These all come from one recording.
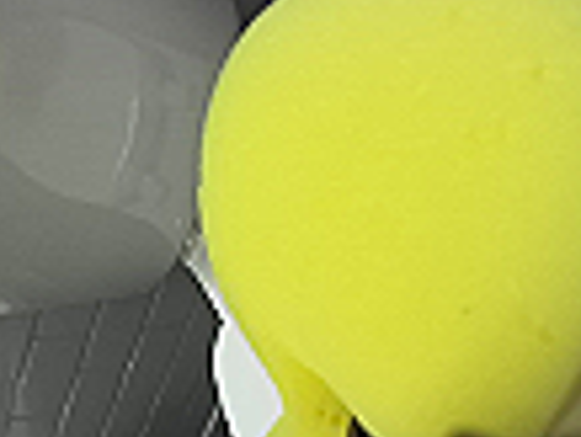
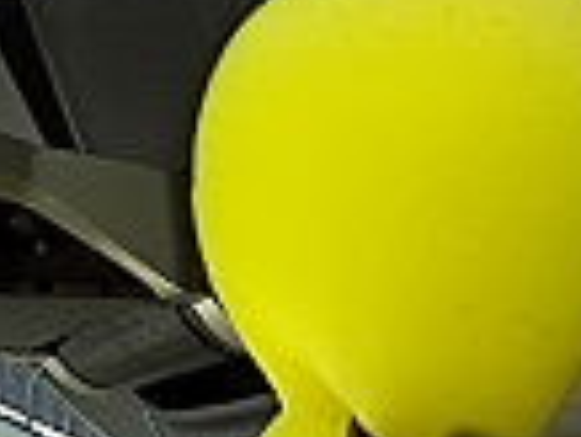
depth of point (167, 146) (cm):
39.5
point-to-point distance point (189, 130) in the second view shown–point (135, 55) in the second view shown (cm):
7.9
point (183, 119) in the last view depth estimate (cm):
38.2
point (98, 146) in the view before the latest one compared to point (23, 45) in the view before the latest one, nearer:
point (23, 45) in the view before the latest one
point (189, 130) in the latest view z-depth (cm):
38.1
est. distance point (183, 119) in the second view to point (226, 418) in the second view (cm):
25.5
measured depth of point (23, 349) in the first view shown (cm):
68.7
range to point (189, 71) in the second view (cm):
36.9
